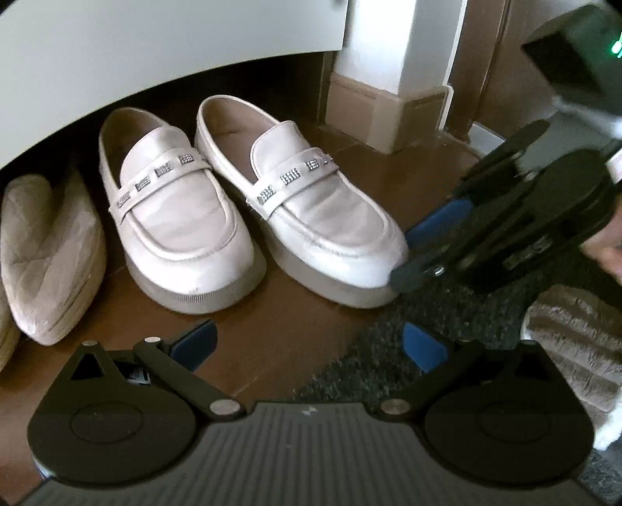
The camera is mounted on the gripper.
Which one is closer to the lens, the spot at pixel (141,299) or the spot at pixel (358,83), in this image?

The spot at pixel (141,299)

Please tell me the depth of the spot at pixel (328,100) as seen from the camera. Measure in centimetres. No need to be exact.

35 centimetres

Estimate the distance between the camera and the spot at pixel (224,454). Measure in centimetres. No need to be exact.

5 centimetres

If you measured straight from the spot at pixel (141,299) to the spot at pixel (224,454) with a ruler, what would you get in centimetres? No need to be exact.

18 centimetres

Is the spot at pixel (241,450) more in the foreground than the spot at pixel (381,91)?

Yes

camera to the spot at pixel (442,185) distance pls
Measure in centimetres. No need to be exact.

28 centimetres

